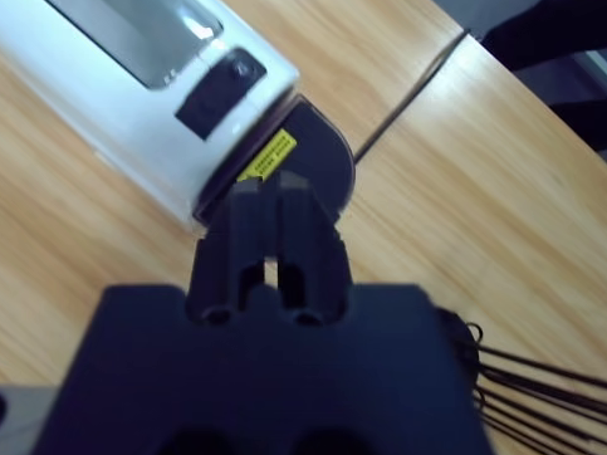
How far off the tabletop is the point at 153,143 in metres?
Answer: 0.197 m.
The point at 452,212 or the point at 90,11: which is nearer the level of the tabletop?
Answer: The point at 452,212.
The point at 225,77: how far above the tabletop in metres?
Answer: 0.216 m.
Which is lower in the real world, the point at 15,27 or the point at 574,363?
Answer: The point at 574,363.
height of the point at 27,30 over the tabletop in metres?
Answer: 0.199 m.
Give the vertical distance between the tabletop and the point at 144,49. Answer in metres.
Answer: 0.213 m.
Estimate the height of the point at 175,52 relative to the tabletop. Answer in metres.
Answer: 0.215 m.
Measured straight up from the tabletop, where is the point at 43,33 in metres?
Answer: 0.203 m.
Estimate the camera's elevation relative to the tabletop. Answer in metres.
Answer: 0.385 m.
